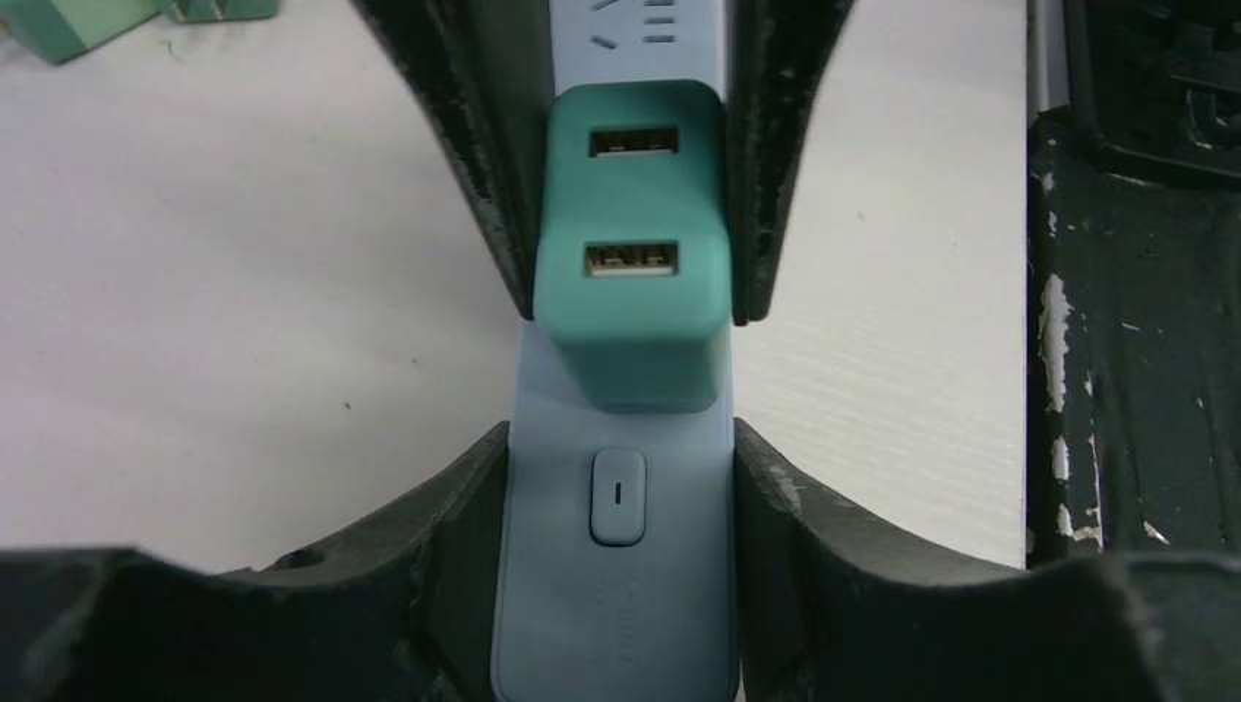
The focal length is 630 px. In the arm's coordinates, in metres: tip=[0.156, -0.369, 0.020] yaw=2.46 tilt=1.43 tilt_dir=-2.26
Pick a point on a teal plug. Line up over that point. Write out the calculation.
Teal plug: at (635, 269)
Where the gripper would land: (622, 432)
Error right in the image ≈ 0.002 m
Error up in the image ≈ -0.010 m, after correcting for the viewing angle (in raw pixels, the point is above the landing spot)
Image right, in the arm's axes = (cos(yaw), sin(yaw)) = (cos(2.46), sin(2.46)) = (-0.777, 0.630)
Image up, in the arm's axes = (-sin(yaw), cos(yaw)) = (-0.630, -0.777)
Move = error right * image right + error up * image up = 0.002 * (-0.777, 0.630) + (-0.010) * (-0.630, -0.777) = (0.005, 0.009) m
Target = tip + move = (0.156, -0.369) + (0.005, 0.009) = (0.161, -0.360) m
Length of the move = sqrt(0.005^2 + 0.009^2) = 0.010 m
Already lined up (within 0.02 m)? 0.010 < 0.02, so yes
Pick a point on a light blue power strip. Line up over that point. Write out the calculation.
Light blue power strip: at (613, 593)
Where the gripper would land: (622, 432)
Error right in the image ≈ -0.002 m
Error up in the image ≈ -0.040 m
Image right, in the arm's axes = (cos(yaw), sin(yaw)) = (cos(2.46), sin(2.46)) = (-0.777, 0.630)
Image up, in the arm's axes = (-sin(yaw), cos(yaw)) = (-0.630, -0.777)
Move = error right * image right + error up * image up = -0.002 * (-0.777, 0.630) + (-0.040) * (-0.630, -0.777) = (0.027, 0.030) m
Target = tip + move = (0.156, -0.369) + (0.027, 0.030) = (0.183, -0.339) m
Length of the move = sqrt(0.027^2 + 0.030^2) = 0.040 m
Already lined up (within 0.02 m)? 0.040 >= 0.02, so no
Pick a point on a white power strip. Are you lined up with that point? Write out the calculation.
White power strip: at (622, 40)
Where the gripper would land: (622, 432)
Error right in the image ≈ 0.000 m
Error up in the image ≈ 0.071 m
Image right, in the arm's axes = (cos(yaw), sin(yaw)) = (cos(2.46), sin(2.46)) = (-0.777, 0.630)
Image up, in the arm's axes = (-sin(yaw), cos(yaw)) = (-0.630, -0.777)
Move = error right * image right + error up * image up = 0.000 * (-0.777, 0.630) + 0.071 * (-0.630, -0.777) = (-0.045, -0.055) m
Target = tip + move = (0.156, -0.369) + (-0.045, -0.055) = (0.111, -0.424) m
Length of the move = sqrt((-0.045)^2 + (-0.055)^2) = 0.071 m
Lined up (within 0.02 m)? 0.071 >= 0.02, so no
